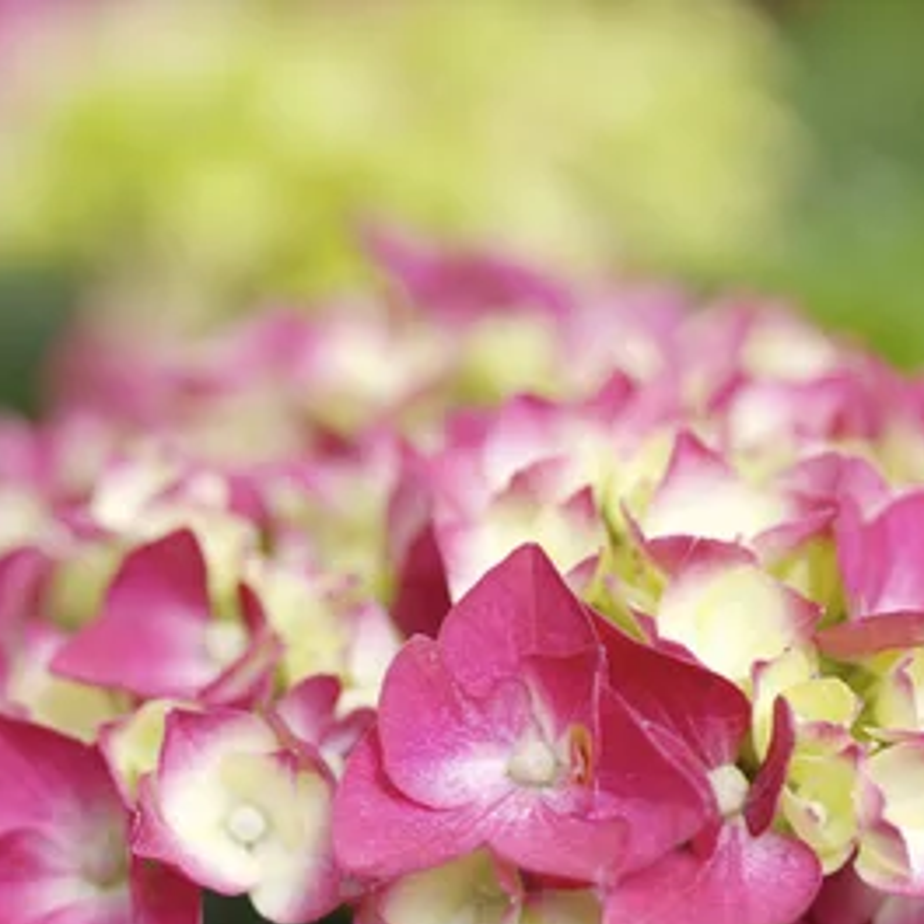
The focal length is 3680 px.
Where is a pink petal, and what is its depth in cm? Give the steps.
Pixel: (715, 894)
Edge pixels: (603, 922), (817, 866)
Size in pixels = sqrt((817 - 603)^2 + (922 - 866)^2) = 221 px
Real size ≈ 1.9 cm
Depth = focal length * real size / size in pixels = 3680 * 1.9 / 221 = 31.6 cm
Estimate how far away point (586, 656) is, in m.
0.32
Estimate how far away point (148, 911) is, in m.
0.34
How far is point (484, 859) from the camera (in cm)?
32.8
